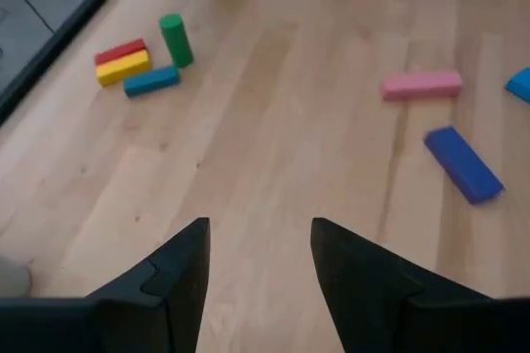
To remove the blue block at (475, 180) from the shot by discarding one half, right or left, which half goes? right
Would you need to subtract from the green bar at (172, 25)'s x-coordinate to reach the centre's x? no
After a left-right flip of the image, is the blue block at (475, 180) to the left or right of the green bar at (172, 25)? left
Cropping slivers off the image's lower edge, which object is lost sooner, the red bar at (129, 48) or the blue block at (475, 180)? the blue block
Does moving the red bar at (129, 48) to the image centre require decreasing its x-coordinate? no
